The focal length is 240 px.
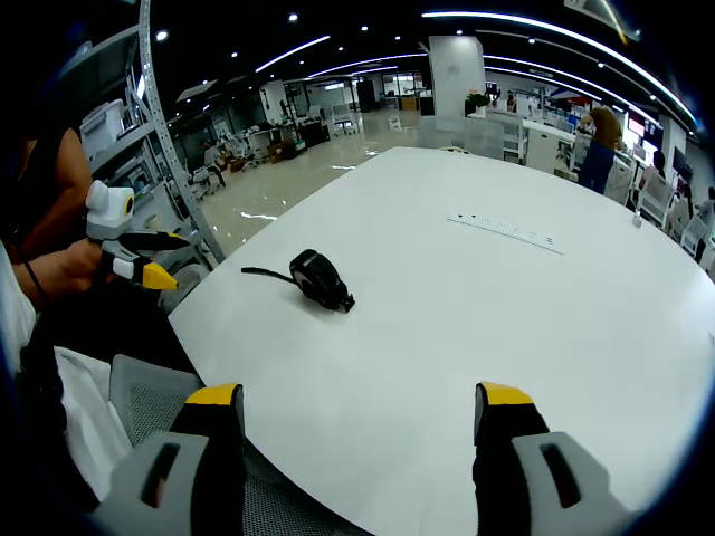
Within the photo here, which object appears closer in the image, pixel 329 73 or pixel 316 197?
pixel 316 197

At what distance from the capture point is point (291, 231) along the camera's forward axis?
0.582 metres

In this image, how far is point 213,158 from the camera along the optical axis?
3.580m

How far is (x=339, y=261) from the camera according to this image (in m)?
0.464

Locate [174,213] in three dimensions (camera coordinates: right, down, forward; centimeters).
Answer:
(-93.0, -30.8, 87.8)

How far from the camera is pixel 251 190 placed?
10.716 ft

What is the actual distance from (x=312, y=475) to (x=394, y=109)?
6810mm

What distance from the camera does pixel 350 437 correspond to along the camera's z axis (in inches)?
9.19

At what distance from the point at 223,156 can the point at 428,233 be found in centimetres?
572.1

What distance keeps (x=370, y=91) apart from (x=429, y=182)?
20.877 ft

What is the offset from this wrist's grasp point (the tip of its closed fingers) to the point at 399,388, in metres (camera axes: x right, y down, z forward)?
(0.043, 0.079, 0.147)

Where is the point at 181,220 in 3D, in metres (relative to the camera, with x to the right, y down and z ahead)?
(-0.924, -0.284, 0.933)

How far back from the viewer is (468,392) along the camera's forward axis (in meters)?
0.249

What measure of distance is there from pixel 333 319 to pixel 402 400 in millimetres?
165

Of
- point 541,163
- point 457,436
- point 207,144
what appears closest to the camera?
point 457,436

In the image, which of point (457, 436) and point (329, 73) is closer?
point (457, 436)

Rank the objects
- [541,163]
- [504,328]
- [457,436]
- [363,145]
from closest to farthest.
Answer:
[457,436] < [504,328] < [541,163] < [363,145]

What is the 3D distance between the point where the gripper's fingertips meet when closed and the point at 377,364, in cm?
18.5

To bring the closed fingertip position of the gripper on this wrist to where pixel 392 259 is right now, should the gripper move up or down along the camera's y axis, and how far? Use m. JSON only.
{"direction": "up", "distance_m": 0.092}

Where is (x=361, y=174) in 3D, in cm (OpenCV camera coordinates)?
(-0.2, -36.5, 80.2)

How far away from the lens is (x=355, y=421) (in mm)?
247

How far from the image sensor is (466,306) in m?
0.343

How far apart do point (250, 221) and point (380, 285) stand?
8.356 feet

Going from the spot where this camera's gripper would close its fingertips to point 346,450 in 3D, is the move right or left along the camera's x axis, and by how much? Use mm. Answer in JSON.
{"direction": "left", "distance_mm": 22}

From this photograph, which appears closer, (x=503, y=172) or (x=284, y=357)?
(x=284, y=357)

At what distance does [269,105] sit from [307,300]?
6710 millimetres

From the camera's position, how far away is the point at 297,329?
360 mm
